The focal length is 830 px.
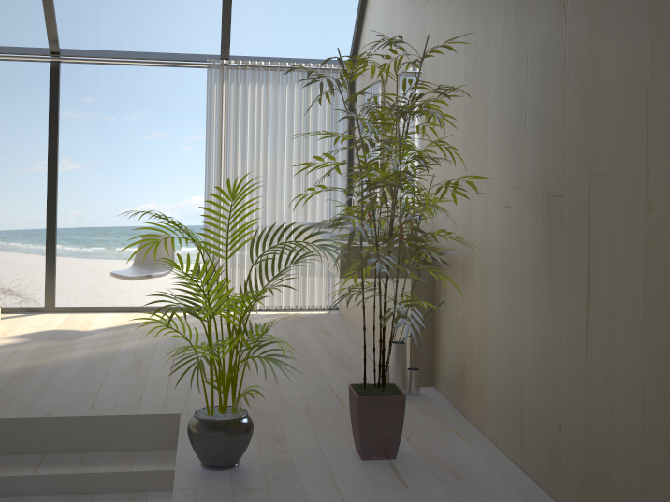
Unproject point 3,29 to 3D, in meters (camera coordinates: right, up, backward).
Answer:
(-6.43, 4.29, -15.72)

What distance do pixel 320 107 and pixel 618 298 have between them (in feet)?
15.3

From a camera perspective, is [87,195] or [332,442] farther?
[87,195]

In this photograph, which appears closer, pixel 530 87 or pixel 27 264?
pixel 530 87

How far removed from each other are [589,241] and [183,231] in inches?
58.4

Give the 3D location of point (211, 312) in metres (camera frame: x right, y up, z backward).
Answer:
(-0.46, -0.23, -3.16)

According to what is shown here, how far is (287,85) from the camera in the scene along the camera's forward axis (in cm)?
687

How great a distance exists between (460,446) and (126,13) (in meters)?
14.8

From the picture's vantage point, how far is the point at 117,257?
664 inches

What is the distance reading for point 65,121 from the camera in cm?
1634

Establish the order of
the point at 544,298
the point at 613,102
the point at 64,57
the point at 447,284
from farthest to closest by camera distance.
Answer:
the point at 64,57 → the point at 447,284 → the point at 544,298 → the point at 613,102

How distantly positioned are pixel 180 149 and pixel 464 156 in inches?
532

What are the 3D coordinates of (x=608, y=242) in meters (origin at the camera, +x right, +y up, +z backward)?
(0.86, 0.03, -2.63)

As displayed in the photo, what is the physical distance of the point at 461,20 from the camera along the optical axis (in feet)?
13.4

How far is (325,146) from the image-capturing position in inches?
273

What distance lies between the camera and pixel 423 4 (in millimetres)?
4802

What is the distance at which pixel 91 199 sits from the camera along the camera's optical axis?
16637 mm

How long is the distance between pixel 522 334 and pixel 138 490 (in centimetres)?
182

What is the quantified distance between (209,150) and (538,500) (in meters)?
4.48

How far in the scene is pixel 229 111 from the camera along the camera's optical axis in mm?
6774

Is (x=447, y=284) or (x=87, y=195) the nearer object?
(x=447, y=284)

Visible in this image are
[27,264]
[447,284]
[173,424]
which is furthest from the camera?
[27,264]

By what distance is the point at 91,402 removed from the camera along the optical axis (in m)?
4.22
